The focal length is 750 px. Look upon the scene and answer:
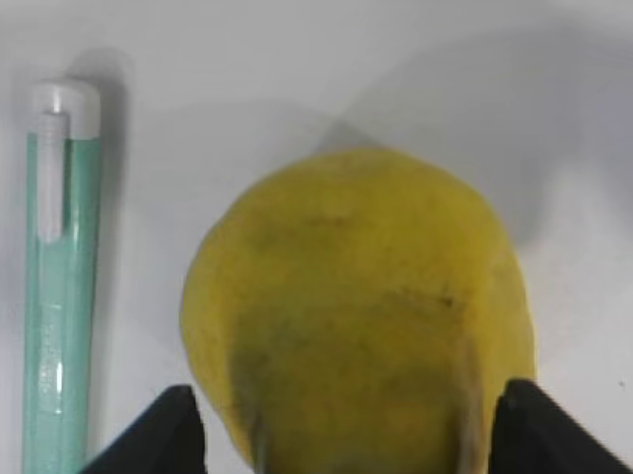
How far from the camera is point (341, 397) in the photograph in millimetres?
102

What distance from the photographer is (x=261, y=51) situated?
6.77 inches

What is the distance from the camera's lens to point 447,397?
10.4 cm

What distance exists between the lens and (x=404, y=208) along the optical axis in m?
0.123

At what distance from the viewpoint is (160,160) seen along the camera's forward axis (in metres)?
0.183

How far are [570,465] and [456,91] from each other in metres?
0.098

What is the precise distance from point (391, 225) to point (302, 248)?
0.015m

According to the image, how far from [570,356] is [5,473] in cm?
15.5

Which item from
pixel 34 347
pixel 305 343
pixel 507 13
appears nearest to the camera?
pixel 305 343

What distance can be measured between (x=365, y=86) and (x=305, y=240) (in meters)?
0.058

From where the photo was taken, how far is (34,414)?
199 millimetres

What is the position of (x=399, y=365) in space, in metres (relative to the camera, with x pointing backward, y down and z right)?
(-0.104, 0.018, 0.011)

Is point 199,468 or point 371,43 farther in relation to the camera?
point 371,43

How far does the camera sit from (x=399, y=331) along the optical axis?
0.351 feet

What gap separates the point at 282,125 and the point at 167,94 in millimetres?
28

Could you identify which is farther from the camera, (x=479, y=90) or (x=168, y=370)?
(x=168, y=370)

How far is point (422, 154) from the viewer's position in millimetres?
171

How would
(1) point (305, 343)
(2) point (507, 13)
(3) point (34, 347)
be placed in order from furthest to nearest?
(3) point (34, 347) → (2) point (507, 13) → (1) point (305, 343)

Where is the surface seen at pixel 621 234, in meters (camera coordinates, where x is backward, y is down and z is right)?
(-0.167, -0.001, 0.068)

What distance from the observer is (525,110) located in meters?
0.164

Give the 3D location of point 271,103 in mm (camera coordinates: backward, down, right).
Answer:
(-174, -31, -10)

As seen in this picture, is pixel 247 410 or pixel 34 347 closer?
pixel 247 410

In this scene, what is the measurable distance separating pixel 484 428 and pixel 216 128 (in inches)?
3.75
